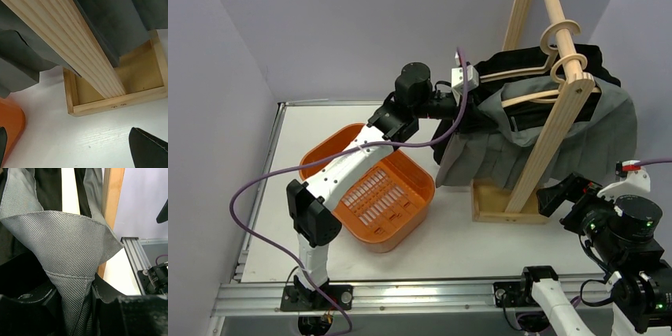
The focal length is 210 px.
From the fingertips, the distance to the skirt at x=6, y=56 comes to 8 in.
